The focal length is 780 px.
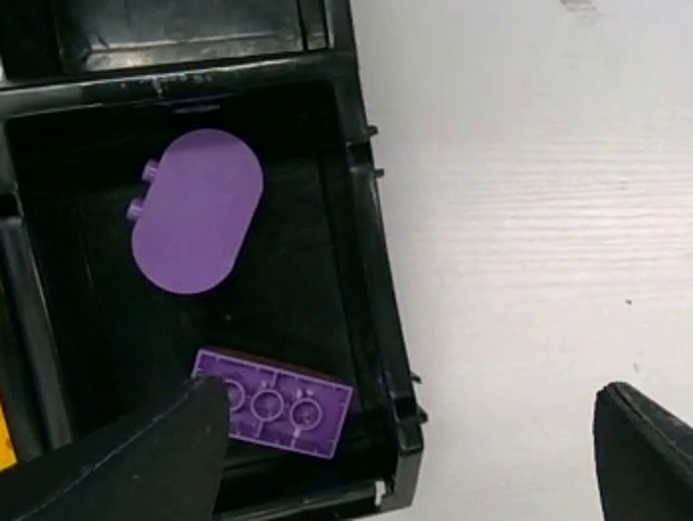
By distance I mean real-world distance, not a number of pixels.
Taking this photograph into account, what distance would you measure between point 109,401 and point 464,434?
0.504 feet

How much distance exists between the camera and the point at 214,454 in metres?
0.144

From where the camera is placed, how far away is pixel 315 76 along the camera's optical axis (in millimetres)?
258

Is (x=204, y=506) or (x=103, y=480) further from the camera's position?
(x=204, y=506)

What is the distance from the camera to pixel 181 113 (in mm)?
278

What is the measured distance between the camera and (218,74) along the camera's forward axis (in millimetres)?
255

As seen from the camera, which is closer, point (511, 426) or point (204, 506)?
point (204, 506)

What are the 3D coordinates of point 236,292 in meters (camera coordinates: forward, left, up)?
(0.331, 0.045, -0.014)

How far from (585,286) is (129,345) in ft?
0.671

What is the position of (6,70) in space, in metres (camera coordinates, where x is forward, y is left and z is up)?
(0.255, 0.104, 0.058)

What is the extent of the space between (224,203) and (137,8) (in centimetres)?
9.6

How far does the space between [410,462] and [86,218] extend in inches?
6.35

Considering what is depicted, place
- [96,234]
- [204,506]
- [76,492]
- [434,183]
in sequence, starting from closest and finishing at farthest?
[76,492]
[204,506]
[96,234]
[434,183]

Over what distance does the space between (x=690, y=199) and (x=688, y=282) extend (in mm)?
41

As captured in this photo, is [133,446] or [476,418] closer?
[133,446]

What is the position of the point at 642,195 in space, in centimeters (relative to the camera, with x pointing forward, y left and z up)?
(36.1, -14.2, 3.2)

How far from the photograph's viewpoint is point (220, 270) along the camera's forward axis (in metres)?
0.299

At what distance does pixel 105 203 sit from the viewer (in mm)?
324

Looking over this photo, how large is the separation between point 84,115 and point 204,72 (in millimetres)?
41

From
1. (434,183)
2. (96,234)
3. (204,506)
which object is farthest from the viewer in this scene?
(434,183)

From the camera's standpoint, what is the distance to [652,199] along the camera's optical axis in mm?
361

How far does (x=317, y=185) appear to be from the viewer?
1.097 feet

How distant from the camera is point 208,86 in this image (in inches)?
10.03
